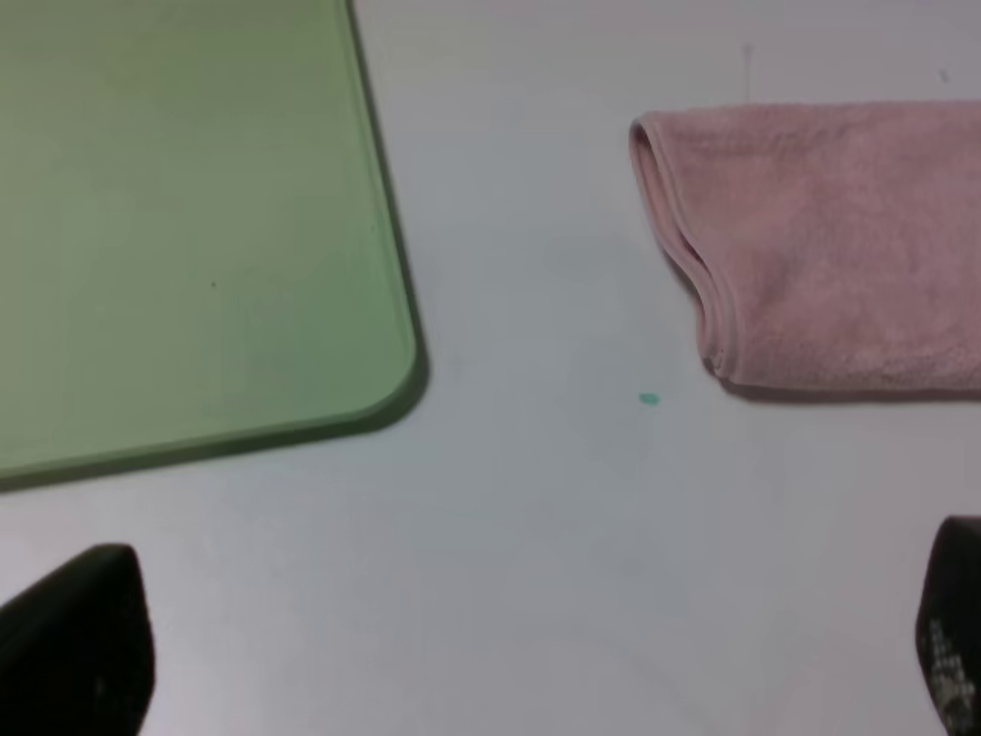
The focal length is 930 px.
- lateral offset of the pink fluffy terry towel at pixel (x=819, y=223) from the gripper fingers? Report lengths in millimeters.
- Right 150 millimeters
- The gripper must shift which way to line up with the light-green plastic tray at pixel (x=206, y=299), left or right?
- Left
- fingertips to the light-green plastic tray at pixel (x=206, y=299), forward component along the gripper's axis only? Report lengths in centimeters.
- About 30.3 centimeters
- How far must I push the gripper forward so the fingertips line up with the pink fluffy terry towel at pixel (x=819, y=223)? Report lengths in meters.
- About 0.332 meters
